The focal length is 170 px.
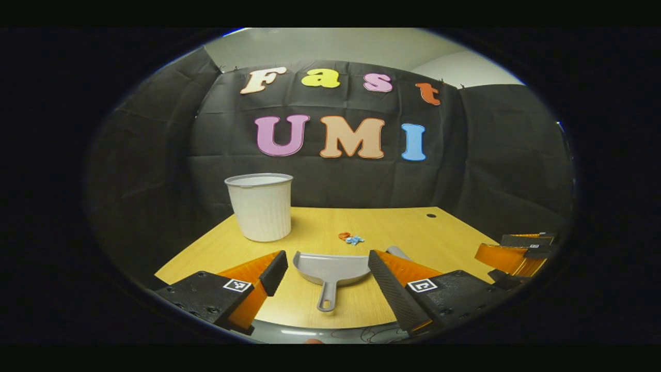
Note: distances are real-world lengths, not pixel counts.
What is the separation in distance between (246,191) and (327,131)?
0.457m

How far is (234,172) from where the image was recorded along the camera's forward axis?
0.674 m

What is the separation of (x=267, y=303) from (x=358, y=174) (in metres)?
0.645

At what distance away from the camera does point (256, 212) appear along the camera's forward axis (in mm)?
423

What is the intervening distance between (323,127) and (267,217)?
0.483 metres

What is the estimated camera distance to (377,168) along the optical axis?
0.729 meters

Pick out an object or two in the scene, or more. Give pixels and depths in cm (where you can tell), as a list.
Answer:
- tabletop [403, 228]
- small broom [398, 252]
- grey dustpan [330, 268]
- trash [352, 239]
- white ribbed garbage bin [261, 206]: 42.3 cm

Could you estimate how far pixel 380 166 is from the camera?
0.728m

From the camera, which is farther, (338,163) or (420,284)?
(338,163)

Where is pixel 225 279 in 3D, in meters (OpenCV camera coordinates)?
(-0.061, 0.060, 0.068)

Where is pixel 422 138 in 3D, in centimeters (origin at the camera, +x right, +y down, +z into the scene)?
(47.3, -29.1, 71.7)

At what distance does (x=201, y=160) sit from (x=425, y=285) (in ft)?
3.054

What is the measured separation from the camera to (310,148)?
0.688 metres

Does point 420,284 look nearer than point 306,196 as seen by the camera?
Yes

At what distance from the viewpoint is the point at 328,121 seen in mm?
671

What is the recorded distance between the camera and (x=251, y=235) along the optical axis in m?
0.446

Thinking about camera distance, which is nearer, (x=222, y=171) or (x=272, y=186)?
(x=272, y=186)

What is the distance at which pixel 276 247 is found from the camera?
432mm
